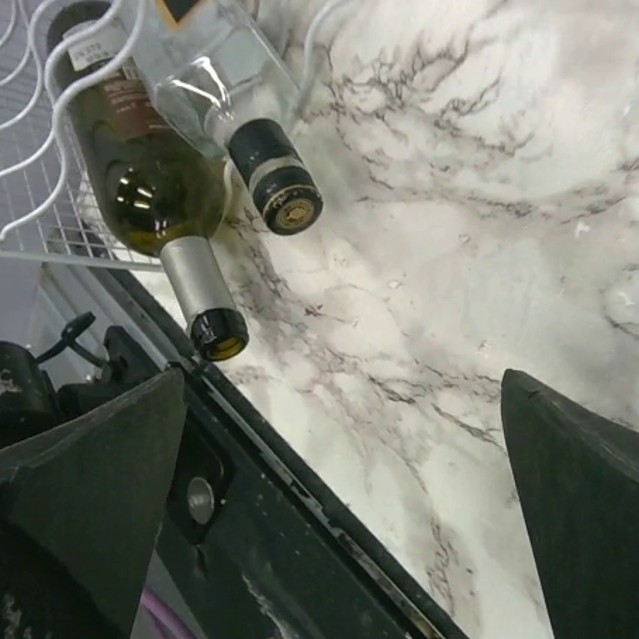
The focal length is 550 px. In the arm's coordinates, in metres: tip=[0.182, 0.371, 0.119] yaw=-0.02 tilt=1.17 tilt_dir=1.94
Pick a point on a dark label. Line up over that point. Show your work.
Dark label: pixel (178, 2)
Going straight down, the gripper lands at: (520, 387)
Error right in the picture ≈ -0.134 m
Error up in the picture ≈ 0.199 m
Picture right, in the arm's axes = (cos(yaw), sin(yaw)) = (cos(-0.02), sin(-0.02)) = (1.000, -0.020)
Picture up, in the arm's axes = (-sin(yaw), cos(yaw)) = (0.020, 1.000)
Move = error right × picture right + error up × picture up = -0.134 × (1.000, -0.020) + 0.199 × (0.020, 1.000) = (-0.130, 0.202) m
Goal = tip + move = (0.182, 0.371) + (-0.130, 0.202) = (0.052, 0.573) m
Length of the move = √((-0.130)² + 0.202²) = 0.240 m
Lined up already (within 0.02 m)? 0.240 ≥ 0.02, so no
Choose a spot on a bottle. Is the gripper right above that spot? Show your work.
Bottle: pixel (218, 82)
Going straight down, the gripper lands at: (520, 387)
Error right in the picture ≈ -0.118 m
Error up in the picture ≈ 0.155 m
Picture right, in the arm's axes = (cos(yaw), sin(yaw)) = (cos(-0.02), sin(-0.02)) = (1.000, -0.020)
Picture up, in the arm's axes = (-sin(yaw), cos(yaw)) = (0.020, 1.000)
Move = error right × picture right + error up × picture up = -0.118 × (1.000, -0.020) + 0.155 × (0.020, 1.000) = (-0.115, 0.157) m
Goal = tip + move = (0.182, 0.371) + (-0.115, 0.157) = (0.067, 0.528) m
Length of the move = √((-0.115)² + 0.157²) = 0.195 m
Lined up (within 0.02 m)? 0.195 ≥ 0.02, so no
